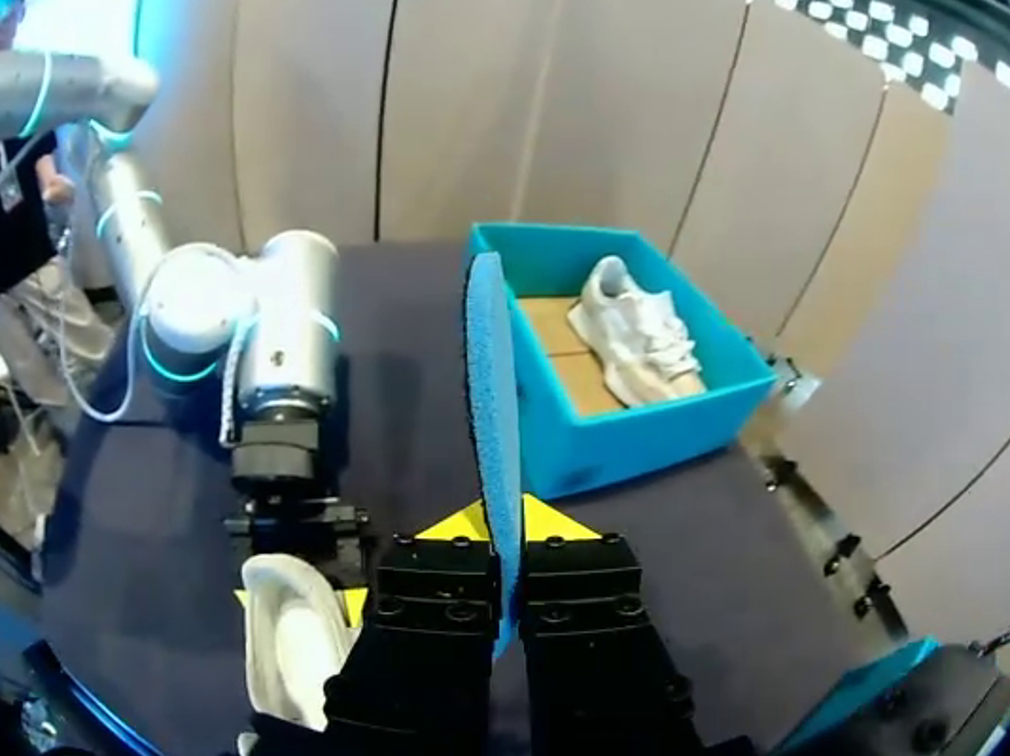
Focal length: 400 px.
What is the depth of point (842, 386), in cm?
113.2
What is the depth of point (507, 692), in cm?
25.0
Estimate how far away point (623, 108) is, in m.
1.437
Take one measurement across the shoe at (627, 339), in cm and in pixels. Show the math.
Real span ≈ 12.8 cm
Edges: (598, 357), (675, 312)
Span in pixels = √((675 − 598)² + (357 − 312)²) = 89 px
